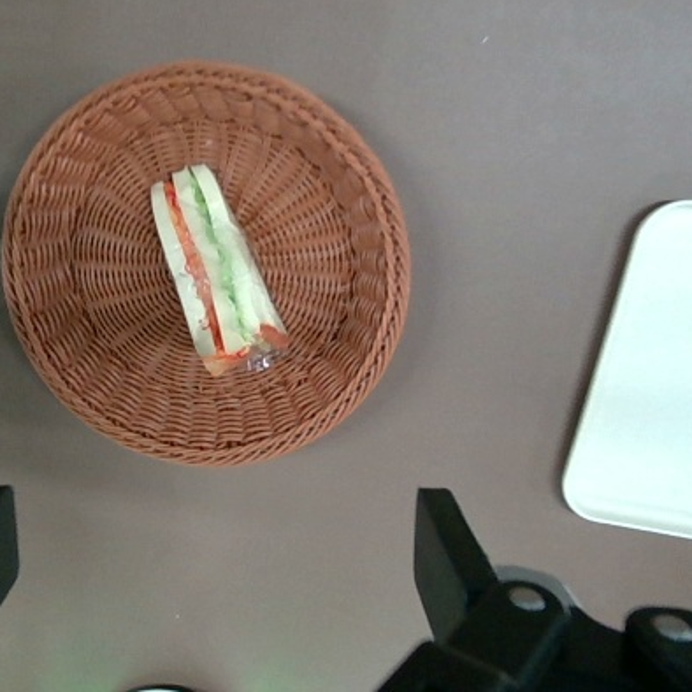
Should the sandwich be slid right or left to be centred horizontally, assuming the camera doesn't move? right
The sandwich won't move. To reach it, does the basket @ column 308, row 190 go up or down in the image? down
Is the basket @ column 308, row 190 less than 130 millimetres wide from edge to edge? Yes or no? No.
